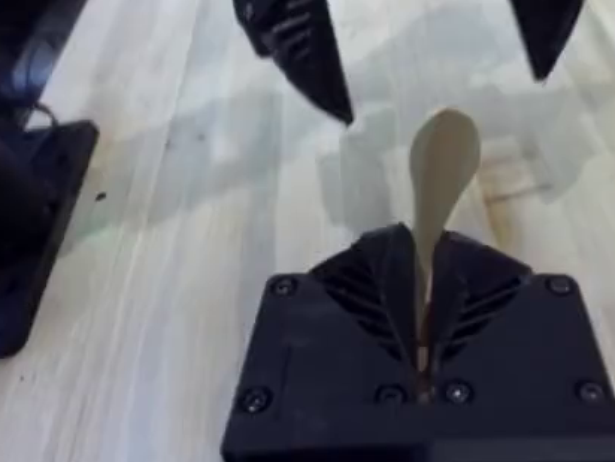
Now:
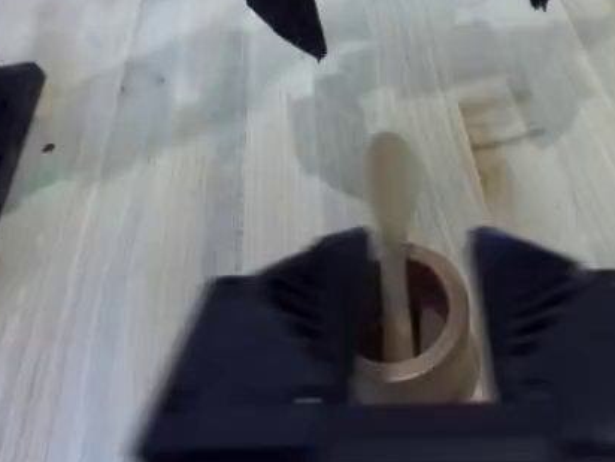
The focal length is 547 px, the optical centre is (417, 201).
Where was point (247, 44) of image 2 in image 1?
[279, 105]
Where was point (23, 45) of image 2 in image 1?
[80, 105]
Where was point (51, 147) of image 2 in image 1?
[103, 196]
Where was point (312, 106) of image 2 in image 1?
[339, 163]
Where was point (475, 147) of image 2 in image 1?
[487, 201]
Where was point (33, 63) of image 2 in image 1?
[89, 121]
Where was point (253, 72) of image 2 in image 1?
[285, 130]
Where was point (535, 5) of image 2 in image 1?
[537, 77]
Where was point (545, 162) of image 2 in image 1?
[552, 214]
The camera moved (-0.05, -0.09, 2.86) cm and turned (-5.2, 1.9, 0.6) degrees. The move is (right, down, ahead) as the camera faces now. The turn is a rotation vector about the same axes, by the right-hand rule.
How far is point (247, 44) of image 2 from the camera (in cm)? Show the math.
Match in image 1: (279, 105)
Lens distortion: small
Without the rotation = (279, 105) rotated by (5.2, -1.9, -0.6) degrees = (255, 53)
Disparity in y = 53 - 44 = 9 px, too small to triangulate
Depth ≈ 39.9 cm
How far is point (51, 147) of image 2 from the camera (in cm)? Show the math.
Match in image 1: (103, 196)
Lens distortion: small
Without the rotation = (103, 196) rotated by (5.2, -1.9, -0.6) degrees = (77, 149)
Disparity in x = 77 - 51 = 26 px
Pixels from centre = 77 - 417 = -340 px
Depth = (focal length * move right - pixels from centre * move ahead) / disparity = (547 * (-0.05) - (-340) * 2.86) / 26 = (-27.35 - (-972.4)) / 26 = 945.05 / 26 = 36.3 cm
